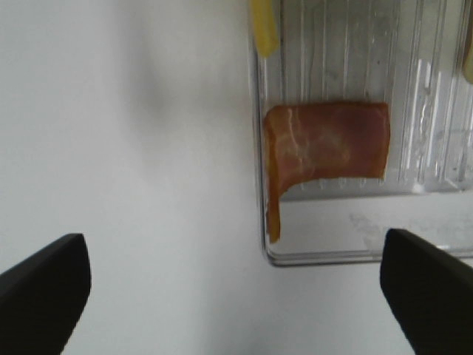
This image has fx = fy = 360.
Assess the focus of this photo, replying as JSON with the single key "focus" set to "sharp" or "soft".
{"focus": "soft"}
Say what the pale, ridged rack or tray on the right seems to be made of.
It seems to be made of a smooth, shiny material such as metal or plastic.
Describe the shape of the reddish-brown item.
It is roughly a four-sided slab with a narrow tail extending down from its left side.
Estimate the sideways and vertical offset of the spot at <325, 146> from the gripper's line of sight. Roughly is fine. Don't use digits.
five centimetres to the right, one centimetre up
